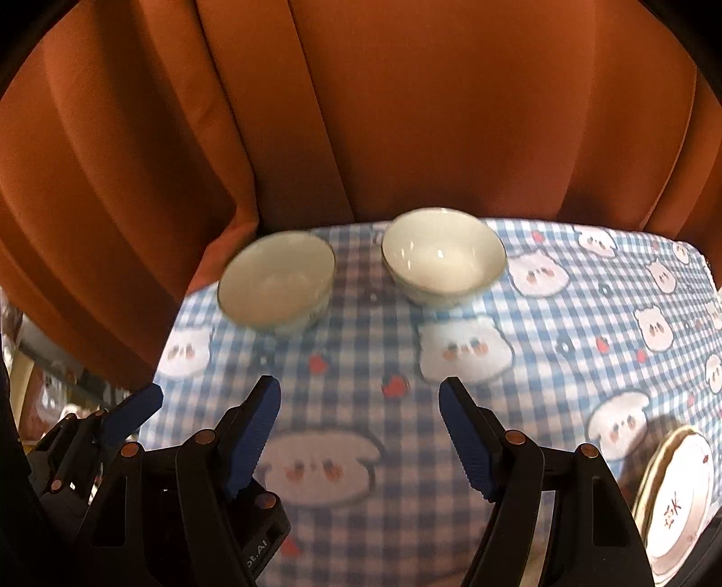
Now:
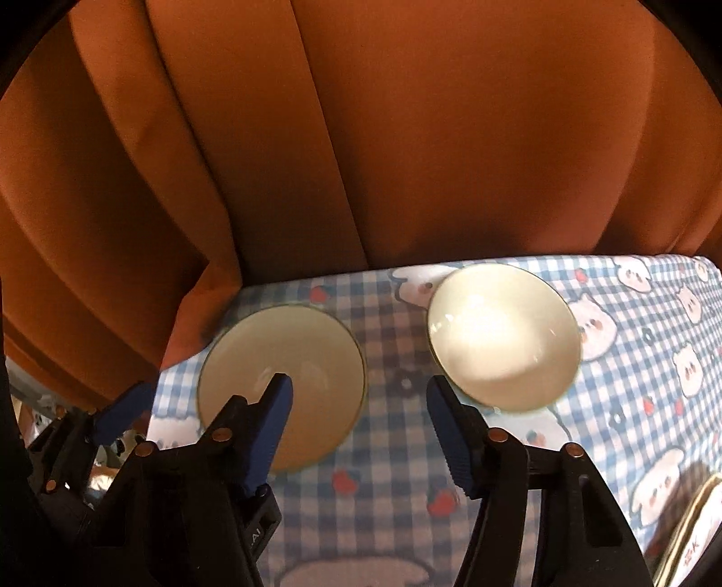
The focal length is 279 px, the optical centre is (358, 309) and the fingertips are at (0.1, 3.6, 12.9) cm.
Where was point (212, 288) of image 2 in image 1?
[234, 229]
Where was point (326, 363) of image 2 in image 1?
[309, 271]
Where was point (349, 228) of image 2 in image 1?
[338, 187]
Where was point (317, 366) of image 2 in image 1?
[301, 273]
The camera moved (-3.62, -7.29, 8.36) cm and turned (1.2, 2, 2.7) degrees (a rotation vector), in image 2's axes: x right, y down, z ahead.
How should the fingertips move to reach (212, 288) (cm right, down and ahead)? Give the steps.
Match in image 1: (234, 229)
Lens distortion: too large to triangulate
Depth by eye: about 24.5 cm
Right of the camera: about -14.3 cm
Down from the camera: about -2.1 cm
Offset = (right, down, depth) - fingertips = (-14.3, -2.1, 24.5) - (0.1, 3.6, 12.9) = (-14.4, -5.7, 11.6) cm
Is that point where the fingertips would close? no
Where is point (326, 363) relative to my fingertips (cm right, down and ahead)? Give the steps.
Match in image 1: (309, 271)
Lens distortion: small
Corrected for the turn = (309, 271) rotated by (-1.2, -2, -2.7) degrees = (297, 279)
Disparity in y = 279 - 363 = -84 px
Pixels from centre = 279 - 309 = -30 px
Depth = (focal length * move down - pixels from centre * move ahead) / disparity = (279 * (-7.29) - (-30) * 8.36) / (-84) = (-2033.91 - (-250.8)) / (-84) = -1783.11 / (-84) = 21.2 cm
Right of the camera = (x - centre x) * depth / focal length = (326 - 358) * 21.2 / 279 = -2.4 cm
Down from the camera = (y - centre y) * depth / focal length = (363 - 309) * 21.2 / 279 = 4.1 cm
Offset = (right, down, depth) - fingertips = (-2.4, 4.1, 21.2) - (0.1, 3.6, 12.9) = (-2.5, 0.5, 8.3) cm
Is that point where the fingertips would close? no
